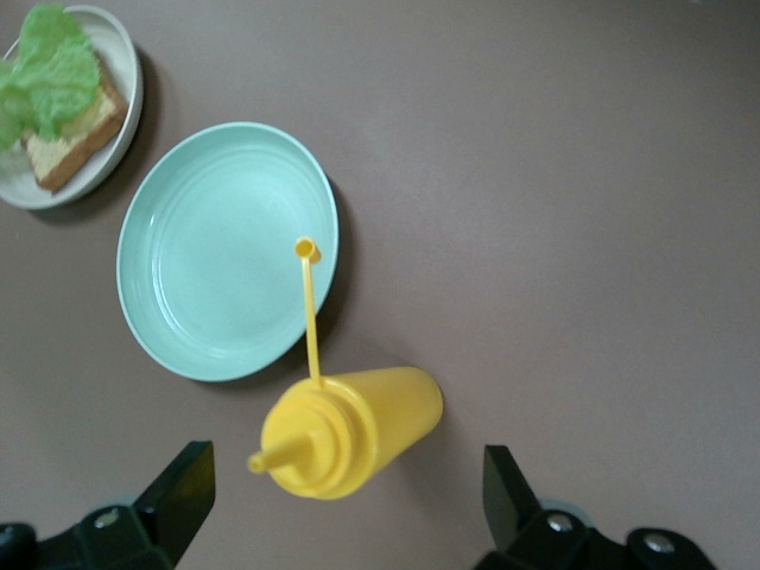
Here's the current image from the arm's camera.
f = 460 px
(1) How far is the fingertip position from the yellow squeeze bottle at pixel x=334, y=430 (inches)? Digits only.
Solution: 0.4
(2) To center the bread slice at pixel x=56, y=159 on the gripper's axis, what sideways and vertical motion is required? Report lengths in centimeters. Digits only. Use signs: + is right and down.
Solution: -29.1, -14.7
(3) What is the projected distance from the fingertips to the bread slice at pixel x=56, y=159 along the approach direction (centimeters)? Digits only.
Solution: 28.2
